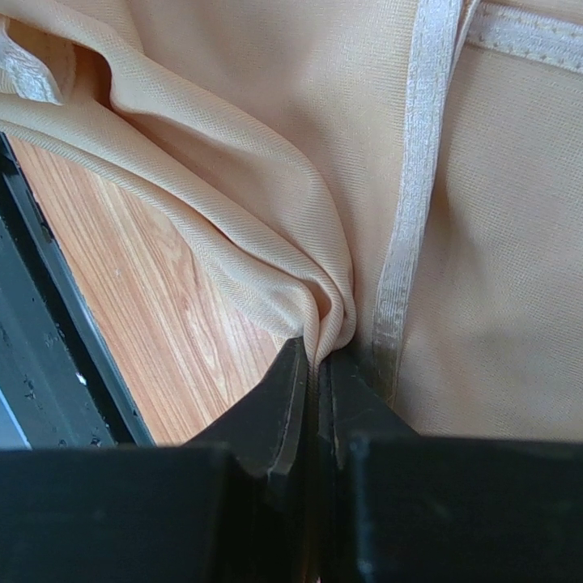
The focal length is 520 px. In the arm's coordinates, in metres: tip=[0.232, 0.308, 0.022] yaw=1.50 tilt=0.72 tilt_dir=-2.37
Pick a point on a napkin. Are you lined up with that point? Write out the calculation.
Napkin: pixel (320, 353)
Spot straight below the gripper: (333, 332)
Error right in the image ≈ 0.013 m, after correcting for the viewing angle (in raw pixels, the point is left of the landing spot)
Error up in the image ≈ 0.011 m, after correcting for the viewing angle (in raw pixels, the point is below the landing spot)
Image right, in the arm's axes = (cos(yaw), sin(yaw)) = (cos(1.50), sin(1.50)) = (0.071, 0.997)
Image up, in the arm's axes = (-sin(yaw), cos(yaw)) = (-0.997, 0.071)
Move = error right · image right + error up · image up = 0.013 · (0.071, 0.997) + 0.011 · (-0.997, 0.071) = (-0.010, 0.014) m
New position = tip + move = (0.232, 0.308) + (-0.010, 0.014) = (0.222, 0.322) m
Length of the move = √((-0.010)² + 0.014²) = 0.017 m
Lined up (within 0.02 m)? 0.017 < 0.02, so yes
